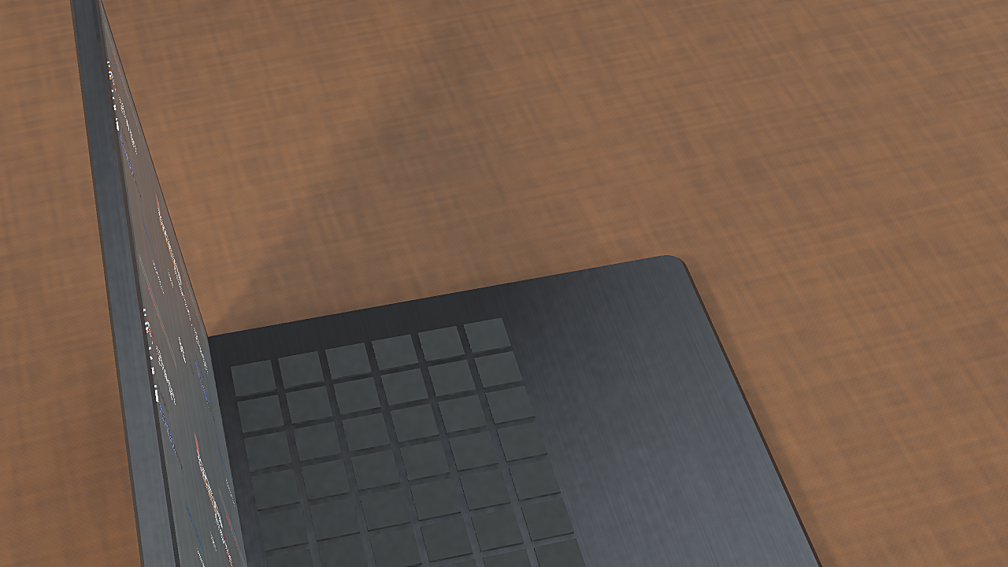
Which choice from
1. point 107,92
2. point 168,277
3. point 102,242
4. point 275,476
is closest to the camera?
point 102,242

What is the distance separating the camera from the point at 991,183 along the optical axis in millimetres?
800

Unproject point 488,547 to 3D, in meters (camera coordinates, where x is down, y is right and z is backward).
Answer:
(0.096, -0.006, -0.645)

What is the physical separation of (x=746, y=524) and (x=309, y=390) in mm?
177

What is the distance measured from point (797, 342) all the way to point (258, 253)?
233mm

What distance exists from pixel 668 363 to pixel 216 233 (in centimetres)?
21.1

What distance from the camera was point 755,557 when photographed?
2.108 feet

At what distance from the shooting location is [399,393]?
0.697 metres

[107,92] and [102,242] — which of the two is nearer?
[102,242]

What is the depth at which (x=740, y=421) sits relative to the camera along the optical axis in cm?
68.7

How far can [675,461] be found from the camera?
26.52 inches

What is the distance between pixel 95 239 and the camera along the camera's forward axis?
77.7 centimetres

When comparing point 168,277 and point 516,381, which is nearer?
point 168,277

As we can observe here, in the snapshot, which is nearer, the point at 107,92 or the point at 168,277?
the point at 107,92

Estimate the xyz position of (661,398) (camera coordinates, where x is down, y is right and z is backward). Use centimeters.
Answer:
(4.5, 6.2, -69.6)

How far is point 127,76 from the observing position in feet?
2.808

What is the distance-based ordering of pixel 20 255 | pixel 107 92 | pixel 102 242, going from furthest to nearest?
pixel 20 255
pixel 107 92
pixel 102 242

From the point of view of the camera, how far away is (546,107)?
0.839 m

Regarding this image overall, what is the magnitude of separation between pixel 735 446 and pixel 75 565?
0.251 meters

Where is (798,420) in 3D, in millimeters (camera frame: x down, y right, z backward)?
(54, 116, -704)

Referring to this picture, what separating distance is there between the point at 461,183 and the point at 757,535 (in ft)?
0.764

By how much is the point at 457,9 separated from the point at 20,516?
0.353m

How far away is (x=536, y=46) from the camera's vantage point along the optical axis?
0.871 meters
